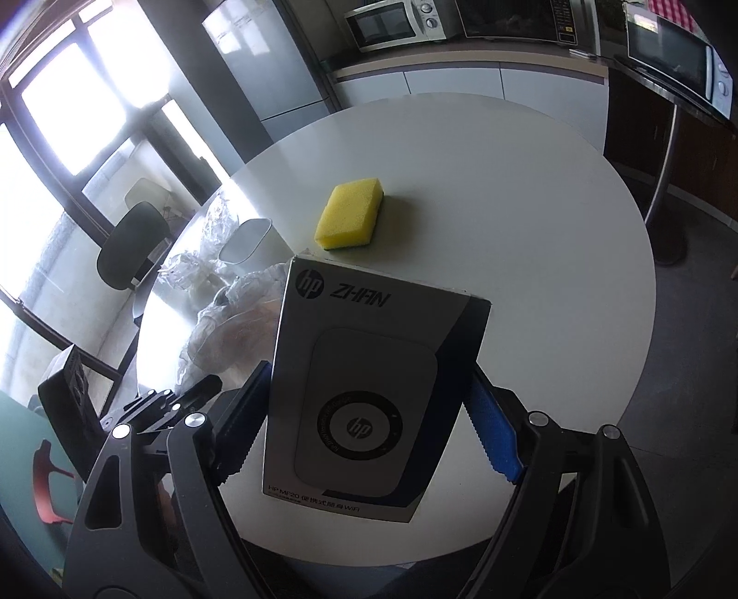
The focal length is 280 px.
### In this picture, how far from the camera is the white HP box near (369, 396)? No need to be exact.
~93 mm.

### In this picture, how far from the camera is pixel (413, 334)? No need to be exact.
~92 mm.

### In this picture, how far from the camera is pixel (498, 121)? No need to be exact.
~362 mm.

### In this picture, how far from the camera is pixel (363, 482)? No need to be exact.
~95 mm.

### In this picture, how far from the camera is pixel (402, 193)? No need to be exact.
~319 mm.

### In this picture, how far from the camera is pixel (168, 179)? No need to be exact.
~1815 mm.

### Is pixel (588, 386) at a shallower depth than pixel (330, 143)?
Yes.

